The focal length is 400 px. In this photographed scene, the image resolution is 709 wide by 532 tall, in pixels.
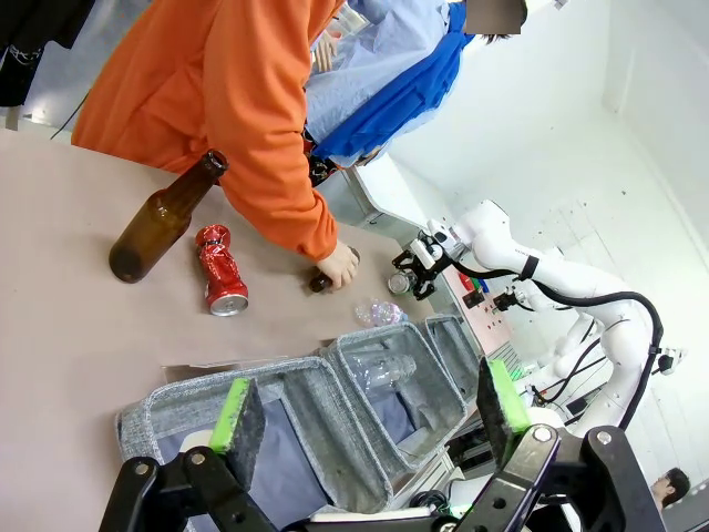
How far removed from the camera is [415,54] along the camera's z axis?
1.061m

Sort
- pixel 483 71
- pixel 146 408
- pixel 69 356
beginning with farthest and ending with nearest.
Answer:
pixel 483 71 → pixel 69 356 → pixel 146 408

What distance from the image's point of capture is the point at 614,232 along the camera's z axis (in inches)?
119.12

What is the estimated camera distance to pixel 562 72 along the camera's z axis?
7.891 feet

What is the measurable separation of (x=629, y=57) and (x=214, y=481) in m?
3.141

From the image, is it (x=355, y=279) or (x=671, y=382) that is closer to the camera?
(x=355, y=279)

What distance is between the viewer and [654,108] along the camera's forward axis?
7.231ft

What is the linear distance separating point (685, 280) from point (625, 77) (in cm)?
180.5

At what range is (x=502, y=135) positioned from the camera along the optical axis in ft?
10.051

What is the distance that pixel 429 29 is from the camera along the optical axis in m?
1.042

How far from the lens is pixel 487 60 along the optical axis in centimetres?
213.7

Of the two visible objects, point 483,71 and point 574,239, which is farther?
point 574,239

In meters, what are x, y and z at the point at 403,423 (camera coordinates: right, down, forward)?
(0.094, 0.292, 0.735)

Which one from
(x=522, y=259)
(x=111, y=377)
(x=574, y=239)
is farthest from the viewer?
(x=574, y=239)

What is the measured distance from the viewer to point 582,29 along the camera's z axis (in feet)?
6.457

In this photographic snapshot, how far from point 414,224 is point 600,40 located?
2069 mm

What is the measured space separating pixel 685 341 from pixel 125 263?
395.0cm

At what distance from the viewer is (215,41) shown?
1.420 feet

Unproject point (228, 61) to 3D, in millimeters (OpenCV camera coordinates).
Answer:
(-157, -262, 437)

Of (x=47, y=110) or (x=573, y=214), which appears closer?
(x=47, y=110)

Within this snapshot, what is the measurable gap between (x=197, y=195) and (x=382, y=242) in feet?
2.816

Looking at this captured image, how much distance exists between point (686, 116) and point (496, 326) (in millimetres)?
1985

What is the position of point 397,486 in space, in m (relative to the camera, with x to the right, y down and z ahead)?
(0.071, 0.360, 0.611)
